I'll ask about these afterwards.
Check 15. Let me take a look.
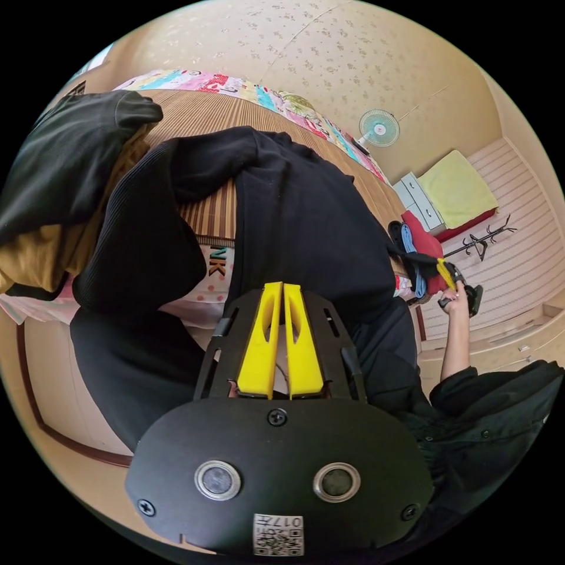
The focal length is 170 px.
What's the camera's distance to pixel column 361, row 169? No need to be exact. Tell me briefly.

Estimated at 33 inches.

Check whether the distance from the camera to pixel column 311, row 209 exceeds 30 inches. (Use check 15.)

No.

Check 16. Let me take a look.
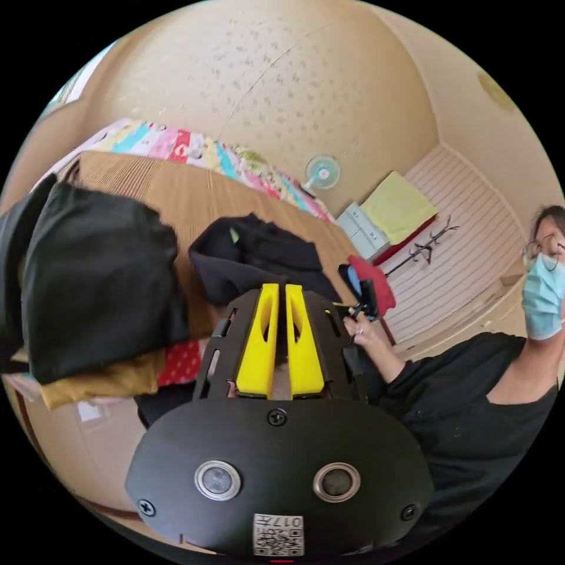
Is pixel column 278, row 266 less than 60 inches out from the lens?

Yes.

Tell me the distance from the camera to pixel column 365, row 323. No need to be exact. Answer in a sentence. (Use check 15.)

I'd say 20 inches.

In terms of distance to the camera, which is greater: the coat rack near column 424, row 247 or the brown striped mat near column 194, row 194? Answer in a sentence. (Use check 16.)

The more distant is the coat rack.

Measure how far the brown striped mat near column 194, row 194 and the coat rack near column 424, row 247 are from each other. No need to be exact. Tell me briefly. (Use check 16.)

Around 111 inches, point to point.

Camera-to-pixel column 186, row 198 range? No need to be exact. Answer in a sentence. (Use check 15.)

It's about 8 inches away.

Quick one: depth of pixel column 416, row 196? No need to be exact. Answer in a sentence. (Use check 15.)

That's 63 inches.

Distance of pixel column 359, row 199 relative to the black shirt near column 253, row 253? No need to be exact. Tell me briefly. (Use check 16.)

Estimated: 105 inches.

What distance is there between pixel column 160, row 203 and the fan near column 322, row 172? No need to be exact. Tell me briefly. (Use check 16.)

Somewhere around 65 inches.

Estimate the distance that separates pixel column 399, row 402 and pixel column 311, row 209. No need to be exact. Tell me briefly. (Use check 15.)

Just about 19 inches.

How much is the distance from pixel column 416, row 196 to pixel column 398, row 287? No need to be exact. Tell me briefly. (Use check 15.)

83 inches

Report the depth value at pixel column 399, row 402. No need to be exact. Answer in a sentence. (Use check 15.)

It's about 10 inches away.

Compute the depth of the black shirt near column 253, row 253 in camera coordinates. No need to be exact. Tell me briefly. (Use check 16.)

21 inches, roughly.

